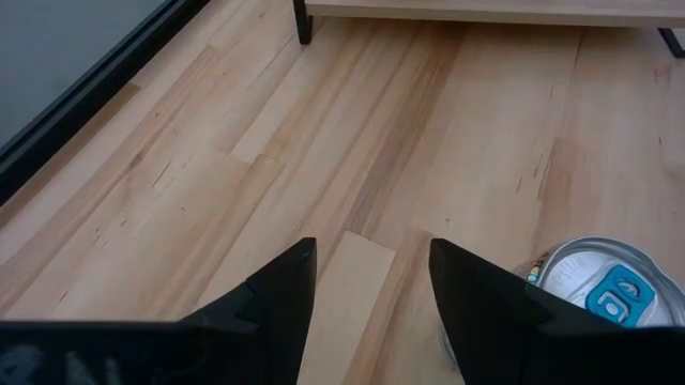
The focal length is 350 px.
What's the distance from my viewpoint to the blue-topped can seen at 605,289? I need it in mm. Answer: 115
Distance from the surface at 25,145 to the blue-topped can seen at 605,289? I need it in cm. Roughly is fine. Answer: 38
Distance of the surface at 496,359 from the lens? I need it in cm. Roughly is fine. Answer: 7
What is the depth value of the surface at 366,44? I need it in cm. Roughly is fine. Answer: 36
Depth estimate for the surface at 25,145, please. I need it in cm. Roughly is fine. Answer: 27
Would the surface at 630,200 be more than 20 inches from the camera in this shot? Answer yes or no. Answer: No
